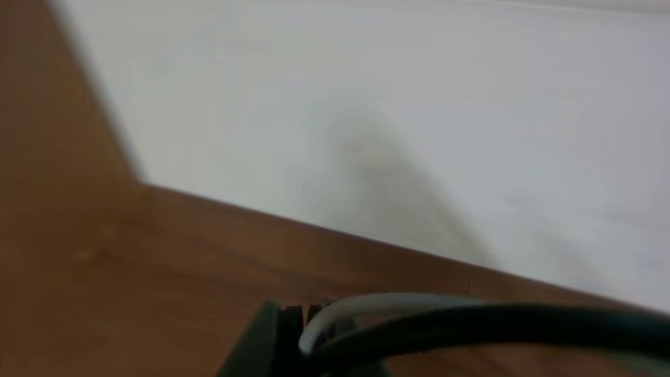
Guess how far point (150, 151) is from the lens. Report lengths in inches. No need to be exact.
23 in

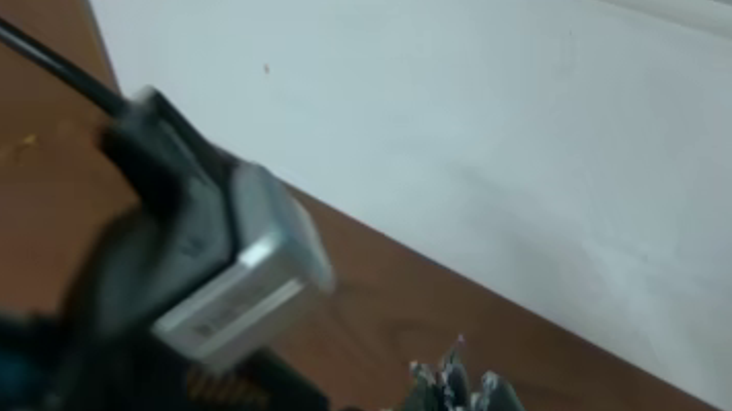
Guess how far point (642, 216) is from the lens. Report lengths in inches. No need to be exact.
21 in

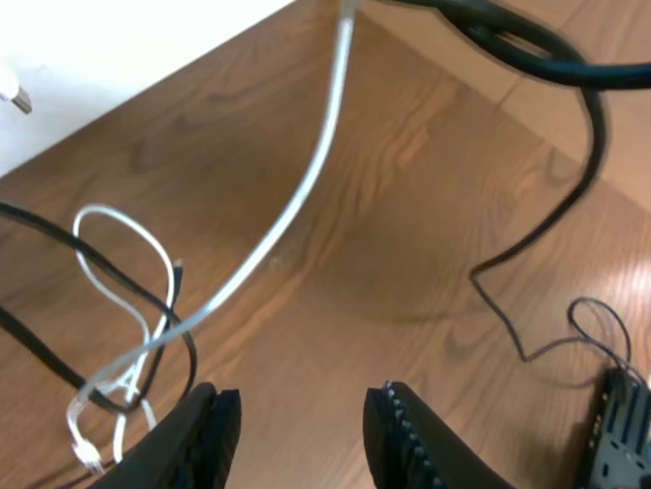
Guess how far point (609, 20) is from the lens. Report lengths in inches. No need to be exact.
26 in

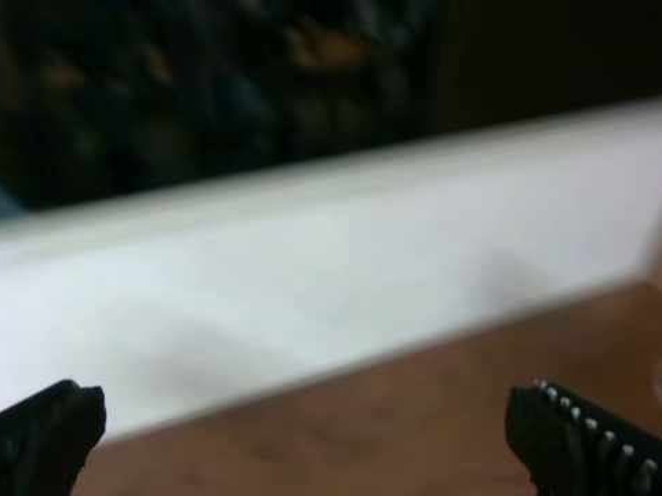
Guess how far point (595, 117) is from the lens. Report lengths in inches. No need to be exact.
30 in

